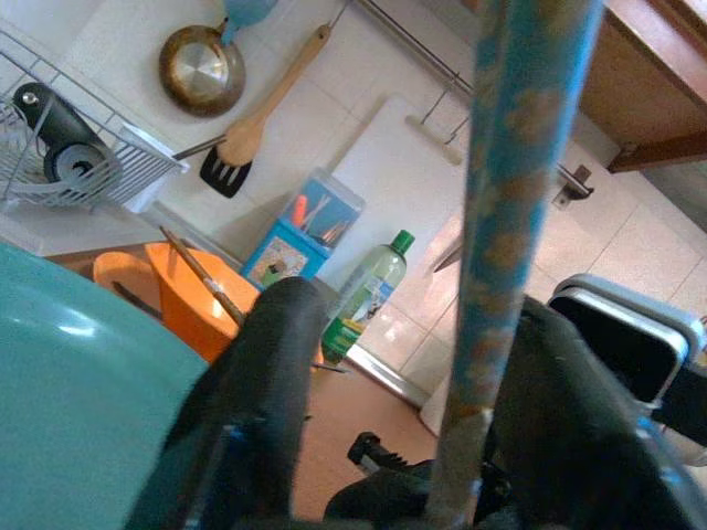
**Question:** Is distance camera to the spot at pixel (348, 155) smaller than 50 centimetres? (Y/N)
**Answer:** N

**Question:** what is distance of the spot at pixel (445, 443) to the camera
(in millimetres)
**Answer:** Its depth is about 75 millimetres.

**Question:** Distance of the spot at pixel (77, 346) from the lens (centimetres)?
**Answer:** The spot at pixel (77, 346) sits about 25.3 centimetres away.

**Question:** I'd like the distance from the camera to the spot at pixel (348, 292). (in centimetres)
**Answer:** Roughly 74.2 centimetres from the viewpoint.

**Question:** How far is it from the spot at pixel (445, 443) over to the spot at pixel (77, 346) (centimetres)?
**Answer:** I get 24.7 centimetres.

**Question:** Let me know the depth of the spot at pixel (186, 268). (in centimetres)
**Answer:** Looks like 45.0 centimetres.

